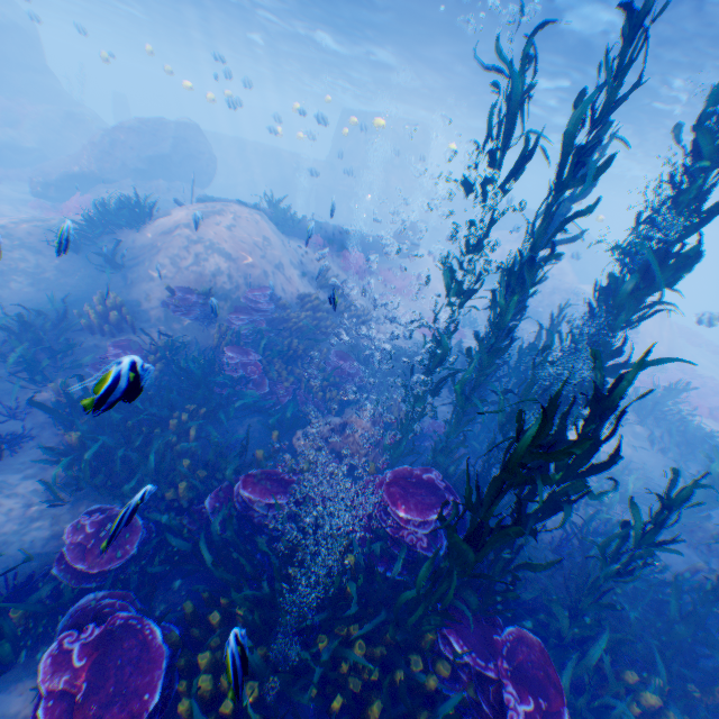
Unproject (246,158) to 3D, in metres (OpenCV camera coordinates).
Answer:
(-11.04, -19.61, 35.16)

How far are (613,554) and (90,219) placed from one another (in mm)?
15125

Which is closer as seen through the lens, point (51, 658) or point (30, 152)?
point (51, 658)

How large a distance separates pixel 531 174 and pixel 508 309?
68.2 metres

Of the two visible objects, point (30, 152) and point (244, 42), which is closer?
point (30, 152)

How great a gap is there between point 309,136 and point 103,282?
1276 cm

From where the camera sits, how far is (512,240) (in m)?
27.5

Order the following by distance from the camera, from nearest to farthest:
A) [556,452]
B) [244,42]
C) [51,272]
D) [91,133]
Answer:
[556,452] → [51,272] → [91,133] → [244,42]

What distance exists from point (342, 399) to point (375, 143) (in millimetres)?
32461

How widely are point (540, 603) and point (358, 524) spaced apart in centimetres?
339

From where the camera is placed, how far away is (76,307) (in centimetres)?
985

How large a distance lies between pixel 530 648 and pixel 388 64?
102 feet

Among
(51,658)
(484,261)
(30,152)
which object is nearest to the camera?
(51,658)

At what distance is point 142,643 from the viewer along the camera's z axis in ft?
11.8

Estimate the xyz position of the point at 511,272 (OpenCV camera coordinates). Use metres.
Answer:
(2.22, -1.27, 5.24)

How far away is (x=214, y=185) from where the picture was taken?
35.5 meters

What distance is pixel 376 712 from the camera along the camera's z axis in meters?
3.58

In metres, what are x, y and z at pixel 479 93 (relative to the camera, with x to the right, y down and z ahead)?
(8.40, -18.66, 25.25)

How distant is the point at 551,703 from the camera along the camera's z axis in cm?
387

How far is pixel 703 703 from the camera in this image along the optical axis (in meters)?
5.04

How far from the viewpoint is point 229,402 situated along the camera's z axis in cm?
920

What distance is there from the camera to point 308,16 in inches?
795

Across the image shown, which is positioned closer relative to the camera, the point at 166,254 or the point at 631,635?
the point at 631,635
